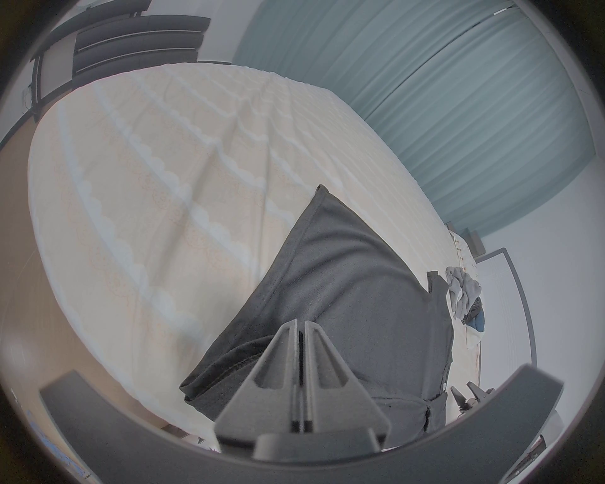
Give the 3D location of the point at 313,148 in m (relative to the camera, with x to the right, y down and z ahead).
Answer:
(0.023, -0.192, 0.307)

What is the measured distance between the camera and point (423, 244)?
1.566 feet

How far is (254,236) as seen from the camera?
0.164 meters

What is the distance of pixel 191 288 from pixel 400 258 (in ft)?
1.148

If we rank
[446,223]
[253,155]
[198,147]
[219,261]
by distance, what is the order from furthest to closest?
[446,223]
[253,155]
[198,147]
[219,261]

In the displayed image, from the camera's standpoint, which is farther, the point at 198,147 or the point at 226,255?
the point at 198,147

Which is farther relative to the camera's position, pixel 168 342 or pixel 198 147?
pixel 198 147

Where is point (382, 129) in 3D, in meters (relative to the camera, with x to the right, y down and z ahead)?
(0.684, -0.959, 1.137)

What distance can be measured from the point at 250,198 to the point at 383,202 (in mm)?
355

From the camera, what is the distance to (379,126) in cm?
113.2

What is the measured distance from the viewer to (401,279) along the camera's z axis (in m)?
0.287

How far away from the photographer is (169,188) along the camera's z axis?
0.428ft

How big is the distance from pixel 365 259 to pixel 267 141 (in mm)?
241

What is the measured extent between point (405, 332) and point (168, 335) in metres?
0.333

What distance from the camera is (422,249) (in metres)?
0.451

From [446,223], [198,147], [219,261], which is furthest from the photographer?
[446,223]

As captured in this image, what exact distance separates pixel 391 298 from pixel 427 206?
89.0 centimetres

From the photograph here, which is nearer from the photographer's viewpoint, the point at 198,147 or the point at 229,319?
the point at 229,319

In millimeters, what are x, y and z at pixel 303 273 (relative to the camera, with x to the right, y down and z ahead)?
(2, 33, 174)

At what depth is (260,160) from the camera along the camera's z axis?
8.25 inches

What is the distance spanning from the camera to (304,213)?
0.212 metres

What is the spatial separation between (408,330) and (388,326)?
2.92 inches

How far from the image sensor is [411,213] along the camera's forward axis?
1.735ft
